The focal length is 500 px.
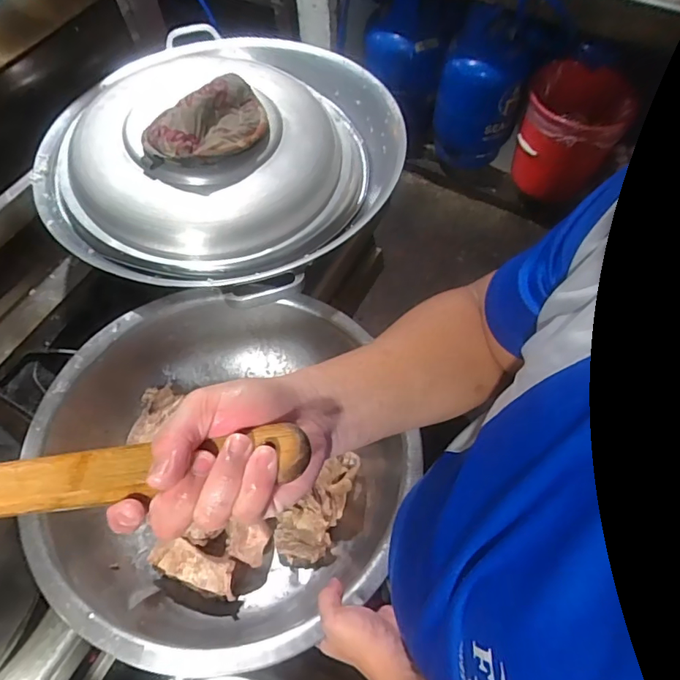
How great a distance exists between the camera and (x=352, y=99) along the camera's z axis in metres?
0.90

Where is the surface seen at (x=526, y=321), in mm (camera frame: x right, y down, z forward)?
(131, -13, 354)

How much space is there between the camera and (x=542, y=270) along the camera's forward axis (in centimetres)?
32.7

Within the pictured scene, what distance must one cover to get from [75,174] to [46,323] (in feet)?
0.89

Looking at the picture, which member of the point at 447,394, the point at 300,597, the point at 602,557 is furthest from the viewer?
the point at 300,597

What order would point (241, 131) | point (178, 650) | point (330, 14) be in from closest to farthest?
point (178, 650), point (241, 131), point (330, 14)

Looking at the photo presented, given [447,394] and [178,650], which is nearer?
[447,394]

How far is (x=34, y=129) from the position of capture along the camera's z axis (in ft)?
3.35

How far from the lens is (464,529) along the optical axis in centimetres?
34.9

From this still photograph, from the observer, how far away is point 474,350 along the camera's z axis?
42.1 cm

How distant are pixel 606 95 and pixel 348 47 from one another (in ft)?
2.79

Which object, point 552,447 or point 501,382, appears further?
point 501,382

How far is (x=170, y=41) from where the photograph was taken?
3.129ft

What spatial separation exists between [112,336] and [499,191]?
5.276ft

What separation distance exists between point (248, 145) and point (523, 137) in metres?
1.17

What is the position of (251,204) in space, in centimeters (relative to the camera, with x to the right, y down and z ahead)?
(-12.2, -18.7, 69.5)

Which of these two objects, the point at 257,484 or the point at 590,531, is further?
the point at 257,484

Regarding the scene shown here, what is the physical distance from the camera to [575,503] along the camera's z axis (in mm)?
247

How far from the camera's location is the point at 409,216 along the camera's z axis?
6.265ft

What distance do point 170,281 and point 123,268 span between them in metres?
0.08

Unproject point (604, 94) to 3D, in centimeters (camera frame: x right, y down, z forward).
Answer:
(85.0, -78.9, 161.9)

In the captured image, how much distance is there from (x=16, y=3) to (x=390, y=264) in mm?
1268

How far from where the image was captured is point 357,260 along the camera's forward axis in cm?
107.2
